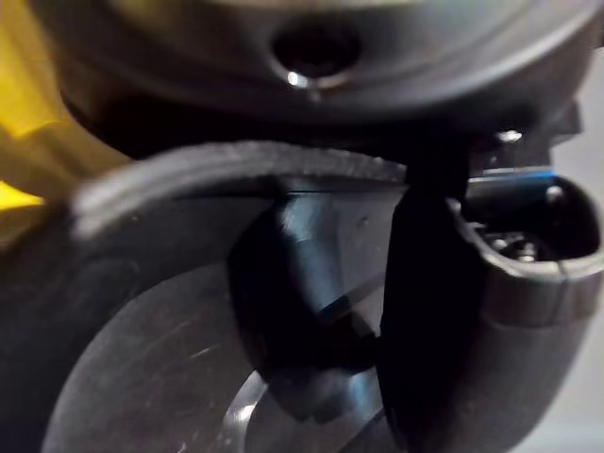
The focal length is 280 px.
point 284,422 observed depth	84 millimeters.
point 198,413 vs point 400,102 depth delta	22 millimeters.
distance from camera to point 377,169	62 millimeters.
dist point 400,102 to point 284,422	88 millimeters.
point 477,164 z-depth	51 millimeters.
